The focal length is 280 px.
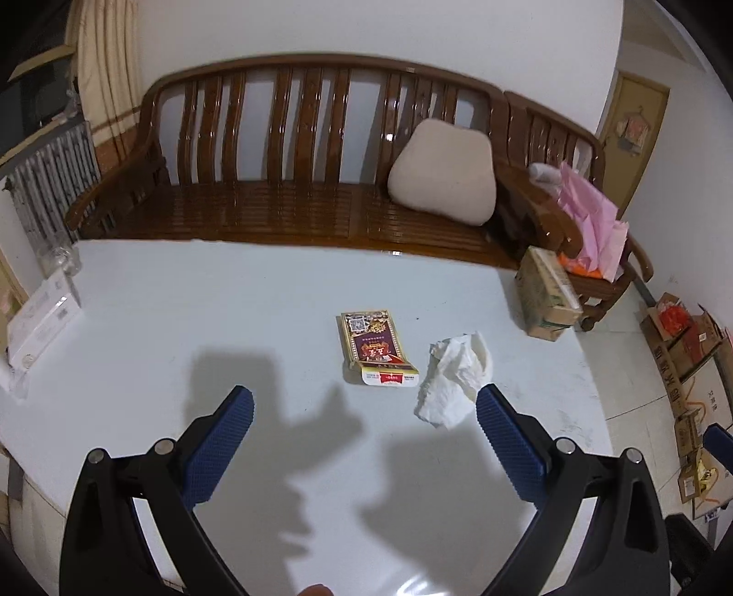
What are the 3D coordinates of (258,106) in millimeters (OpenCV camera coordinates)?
(-470, -895, 944)

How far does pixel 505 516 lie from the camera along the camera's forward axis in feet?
0.661

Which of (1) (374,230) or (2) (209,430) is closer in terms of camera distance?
(2) (209,430)

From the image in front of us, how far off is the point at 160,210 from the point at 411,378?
4.083 ft

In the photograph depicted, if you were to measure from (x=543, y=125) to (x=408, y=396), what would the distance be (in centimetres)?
143.6

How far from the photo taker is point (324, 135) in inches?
39.76

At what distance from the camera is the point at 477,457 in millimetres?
247

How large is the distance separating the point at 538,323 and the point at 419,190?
0.778 metres

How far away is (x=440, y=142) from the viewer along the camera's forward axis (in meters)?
0.924

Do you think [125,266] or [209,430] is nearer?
[209,430]

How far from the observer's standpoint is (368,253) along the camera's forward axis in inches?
17.48

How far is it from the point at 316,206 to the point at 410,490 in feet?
3.179

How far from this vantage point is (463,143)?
0.910 metres

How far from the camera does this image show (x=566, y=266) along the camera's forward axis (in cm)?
80.9

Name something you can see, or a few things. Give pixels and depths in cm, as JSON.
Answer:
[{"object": "flattened packet", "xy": [376, 349], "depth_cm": 30.4}, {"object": "crumpled tissue", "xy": [454, 378], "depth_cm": 27.6}, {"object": "white table", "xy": [161, 298], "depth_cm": 33.5}]

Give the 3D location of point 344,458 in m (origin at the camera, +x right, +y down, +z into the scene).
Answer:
(-0.019, 0.143, 0.240)

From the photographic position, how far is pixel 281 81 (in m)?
0.865

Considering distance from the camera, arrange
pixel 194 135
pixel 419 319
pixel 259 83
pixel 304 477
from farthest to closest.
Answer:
pixel 194 135
pixel 259 83
pixel 419 319
pixel 304 477
